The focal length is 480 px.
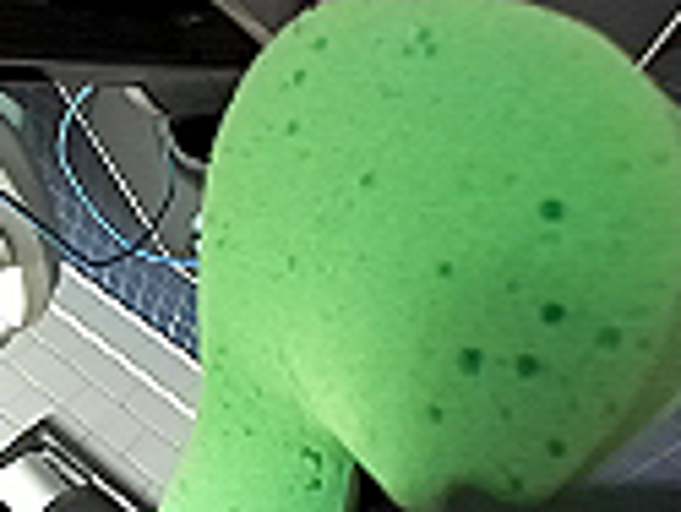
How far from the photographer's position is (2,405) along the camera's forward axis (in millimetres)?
918

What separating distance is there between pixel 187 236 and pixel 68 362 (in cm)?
72.8

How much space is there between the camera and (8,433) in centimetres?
89.3

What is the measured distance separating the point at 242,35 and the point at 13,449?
961mm

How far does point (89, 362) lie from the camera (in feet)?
3.360

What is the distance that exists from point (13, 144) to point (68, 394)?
2.154 ft

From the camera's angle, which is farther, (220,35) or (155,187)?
(155,187)

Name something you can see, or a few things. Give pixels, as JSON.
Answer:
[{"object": "thin blue cable", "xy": [73, 177]}, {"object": "sponge", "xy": [454, 247]}]

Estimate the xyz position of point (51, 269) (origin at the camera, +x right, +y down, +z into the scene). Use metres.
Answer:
(-0.350, 0.016, 0.556)

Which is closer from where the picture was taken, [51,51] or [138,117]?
[51,51]

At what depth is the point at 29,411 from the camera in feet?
3.045

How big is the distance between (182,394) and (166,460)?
0.143m

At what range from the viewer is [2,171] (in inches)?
18.99

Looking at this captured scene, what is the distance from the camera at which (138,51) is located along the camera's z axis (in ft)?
0.672

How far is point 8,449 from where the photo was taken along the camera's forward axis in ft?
2.816

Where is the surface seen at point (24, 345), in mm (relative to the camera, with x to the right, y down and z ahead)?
(-691, 197, 996)

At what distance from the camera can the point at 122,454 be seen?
0.942 metres

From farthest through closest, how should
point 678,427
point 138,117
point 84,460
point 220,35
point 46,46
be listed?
point 84,460 > point 678,427 > point 138,117 > point 220,35 > point 46,46
